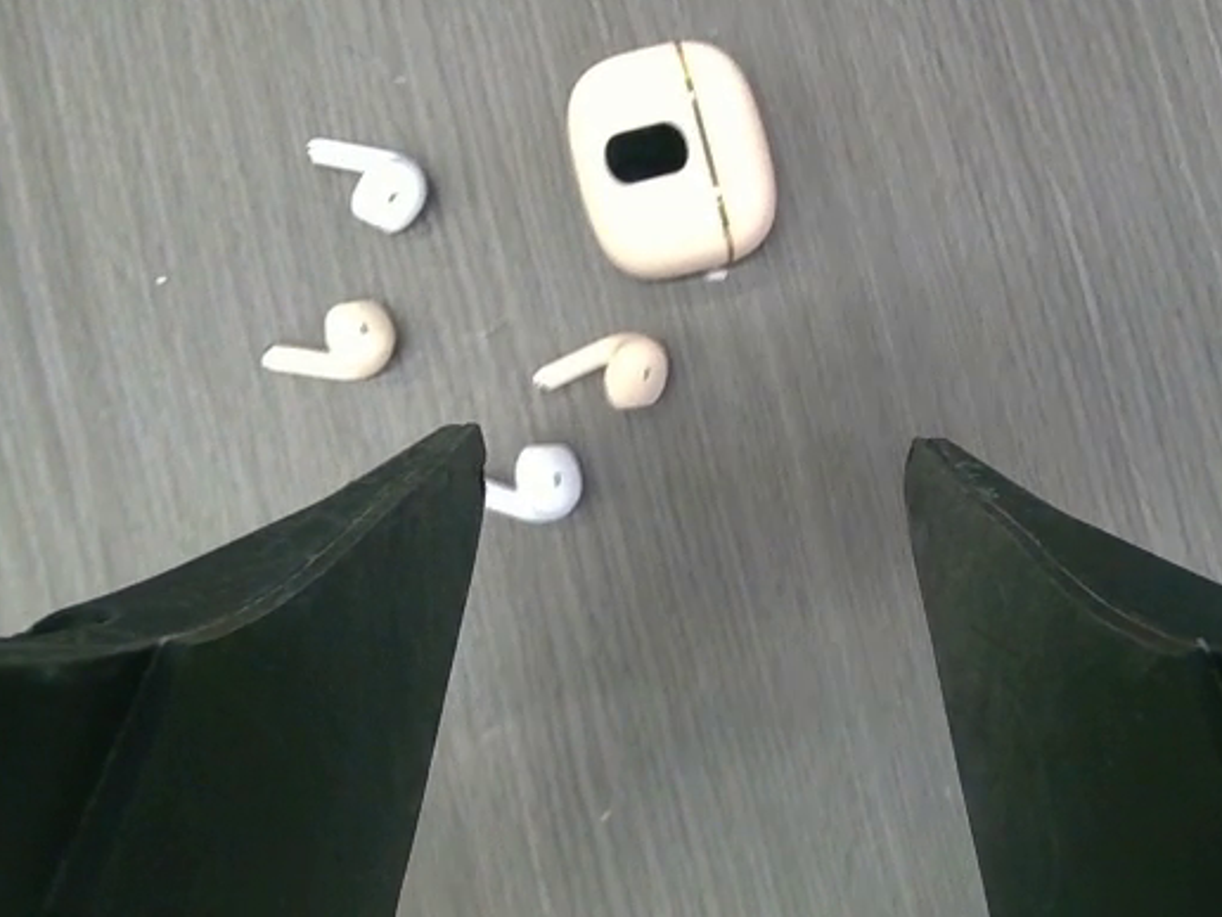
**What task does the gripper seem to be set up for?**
It looks like sorting or picking up loose earbuds, perhaps to put them in a case.

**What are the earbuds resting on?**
A grey wood-grain surface

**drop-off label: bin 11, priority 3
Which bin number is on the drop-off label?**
The drop-off label says bin 11.

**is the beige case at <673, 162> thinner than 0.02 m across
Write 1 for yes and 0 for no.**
0

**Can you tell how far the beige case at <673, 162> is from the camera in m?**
about 0.208 m

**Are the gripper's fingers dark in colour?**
Yes, they're dark

